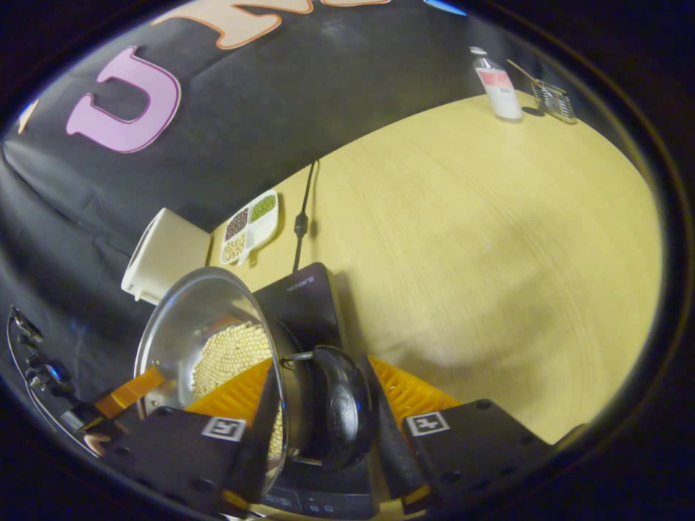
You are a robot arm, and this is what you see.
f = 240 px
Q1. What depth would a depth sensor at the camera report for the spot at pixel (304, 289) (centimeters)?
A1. 23.2 cm.

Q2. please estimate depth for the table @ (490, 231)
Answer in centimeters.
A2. 22.2 cm.

